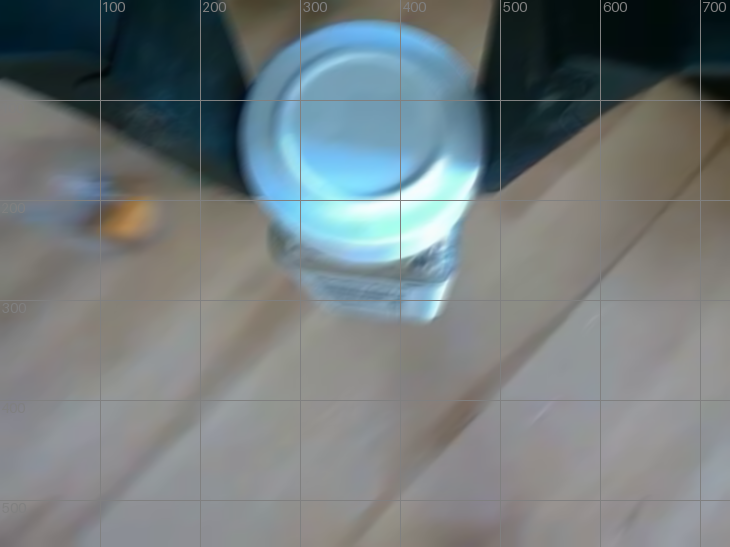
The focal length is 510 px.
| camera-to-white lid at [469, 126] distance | 0.088m |
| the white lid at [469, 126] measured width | 0.042m |
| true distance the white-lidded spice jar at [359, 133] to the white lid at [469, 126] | 0.019m |
